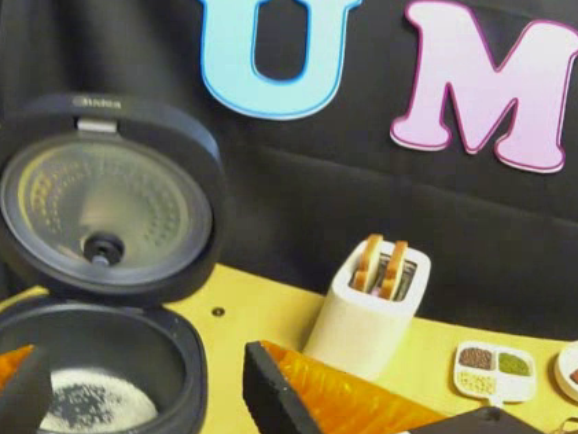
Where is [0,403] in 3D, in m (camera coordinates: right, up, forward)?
(-0.071, -0.062, 0.091)

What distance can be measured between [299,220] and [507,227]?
384mm

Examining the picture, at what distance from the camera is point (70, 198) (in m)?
0.360

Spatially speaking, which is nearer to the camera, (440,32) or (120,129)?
(120,129)

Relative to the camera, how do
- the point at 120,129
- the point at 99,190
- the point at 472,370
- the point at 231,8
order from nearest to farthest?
the point at 120,129 < the point at 99,190 < the point at 472,370 < the point at 231,8

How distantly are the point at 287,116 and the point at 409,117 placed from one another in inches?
8.47

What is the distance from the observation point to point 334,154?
753mm

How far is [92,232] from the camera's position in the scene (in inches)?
15.24

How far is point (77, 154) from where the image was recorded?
0.325m

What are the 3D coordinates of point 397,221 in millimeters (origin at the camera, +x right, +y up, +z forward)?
(193, -14, 761)

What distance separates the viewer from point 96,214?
0.375 meters

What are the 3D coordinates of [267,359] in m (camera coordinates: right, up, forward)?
(-0.004, -0.054, 0.140)

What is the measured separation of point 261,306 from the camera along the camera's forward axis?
0.740 meters

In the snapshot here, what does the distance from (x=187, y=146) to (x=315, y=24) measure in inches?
20.21

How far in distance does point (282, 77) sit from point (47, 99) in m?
0.524

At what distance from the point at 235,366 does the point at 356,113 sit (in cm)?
48.8

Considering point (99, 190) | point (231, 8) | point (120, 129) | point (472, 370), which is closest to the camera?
point (120, 129)

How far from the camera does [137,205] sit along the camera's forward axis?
370mm

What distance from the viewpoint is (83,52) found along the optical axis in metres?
0.803

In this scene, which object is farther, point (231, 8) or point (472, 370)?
point (231, 8)

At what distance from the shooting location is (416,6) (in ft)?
2.071

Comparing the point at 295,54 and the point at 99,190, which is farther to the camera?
the point at 295,54

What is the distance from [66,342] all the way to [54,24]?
2.696 feet
